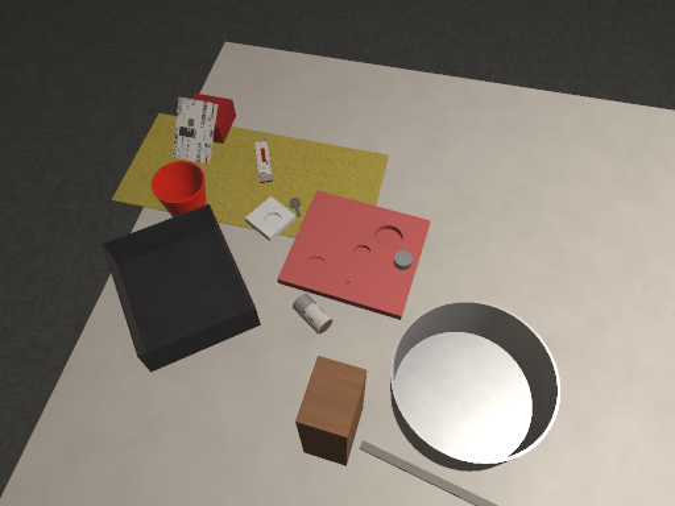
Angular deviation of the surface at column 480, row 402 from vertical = 90°
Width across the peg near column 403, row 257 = 30 millimeters
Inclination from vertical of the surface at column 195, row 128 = 50°
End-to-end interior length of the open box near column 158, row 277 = 206 millimeters
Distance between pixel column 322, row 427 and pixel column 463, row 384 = 283 millimeters
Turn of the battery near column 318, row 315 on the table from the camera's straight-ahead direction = 42°
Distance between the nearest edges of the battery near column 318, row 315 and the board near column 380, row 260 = 11 millimeters
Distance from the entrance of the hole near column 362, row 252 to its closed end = 7 millimeters
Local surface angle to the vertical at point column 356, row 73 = 90°
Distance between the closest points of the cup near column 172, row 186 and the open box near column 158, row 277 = 11 millimeters
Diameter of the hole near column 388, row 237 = 50 millimeters
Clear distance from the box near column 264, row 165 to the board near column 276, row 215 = 40 millimeters
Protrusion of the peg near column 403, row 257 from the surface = 14 millimeters
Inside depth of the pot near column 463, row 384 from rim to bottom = 92 millimeters
